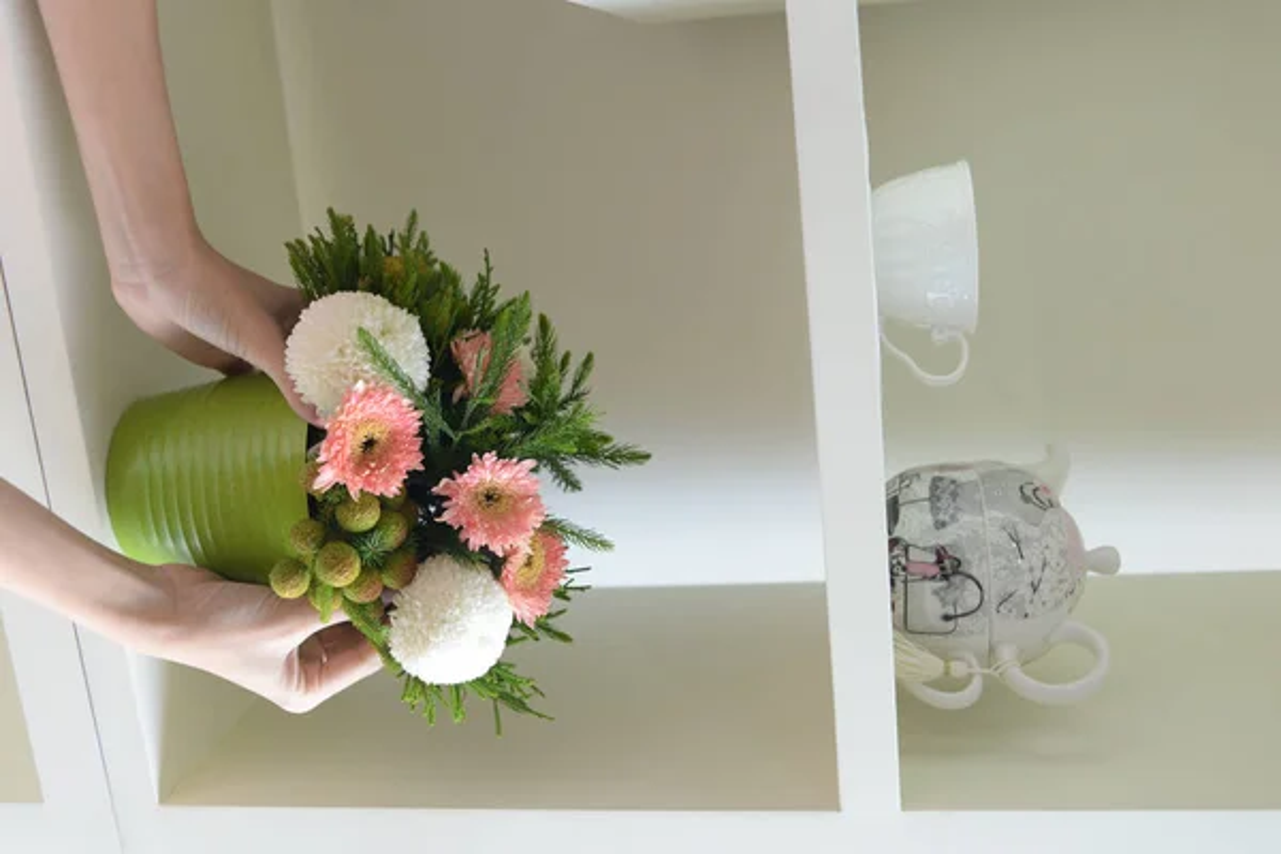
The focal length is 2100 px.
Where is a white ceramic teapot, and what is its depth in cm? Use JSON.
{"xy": [987, 579], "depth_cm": 115.9}
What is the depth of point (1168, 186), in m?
1.27
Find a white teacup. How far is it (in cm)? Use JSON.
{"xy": [927, 259], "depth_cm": 114.8}
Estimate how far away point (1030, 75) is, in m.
1.27
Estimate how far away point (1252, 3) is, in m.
1.24
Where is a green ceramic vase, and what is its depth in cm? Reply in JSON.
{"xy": [208, 477], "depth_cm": 110.2}
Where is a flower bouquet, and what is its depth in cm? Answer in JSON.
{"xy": [385, 468], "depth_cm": 101.2}
